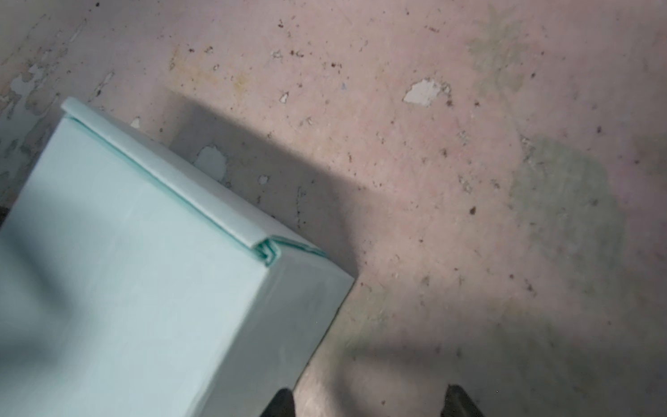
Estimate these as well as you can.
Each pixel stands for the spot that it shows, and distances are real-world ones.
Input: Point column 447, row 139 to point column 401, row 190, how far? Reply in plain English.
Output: Best guess: 2.5cm.
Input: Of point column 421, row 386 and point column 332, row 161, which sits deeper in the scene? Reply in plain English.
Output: It's point column 332, row 161.
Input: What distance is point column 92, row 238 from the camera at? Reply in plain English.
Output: Close to 10.5cm.
